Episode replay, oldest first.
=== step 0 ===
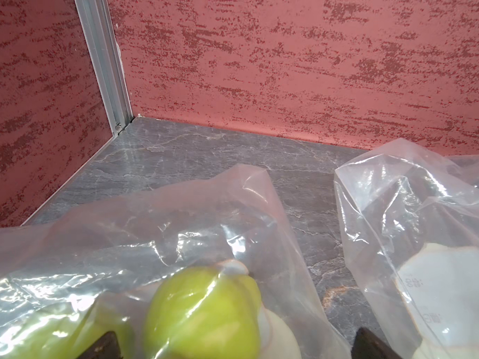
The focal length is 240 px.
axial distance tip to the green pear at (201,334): 23 mm.
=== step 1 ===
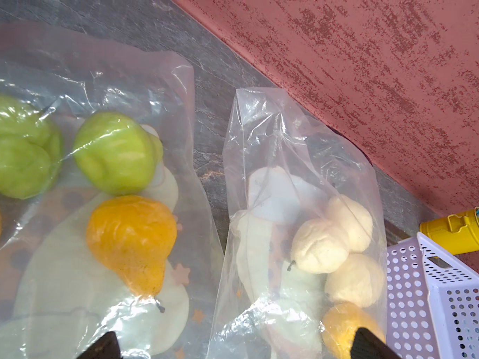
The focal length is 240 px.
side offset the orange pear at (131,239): 85 mm to the left.
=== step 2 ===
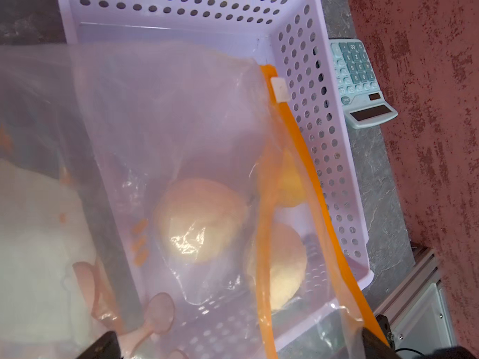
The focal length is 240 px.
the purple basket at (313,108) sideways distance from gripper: 100 mm to the right.
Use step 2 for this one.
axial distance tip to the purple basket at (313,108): 265 mm.
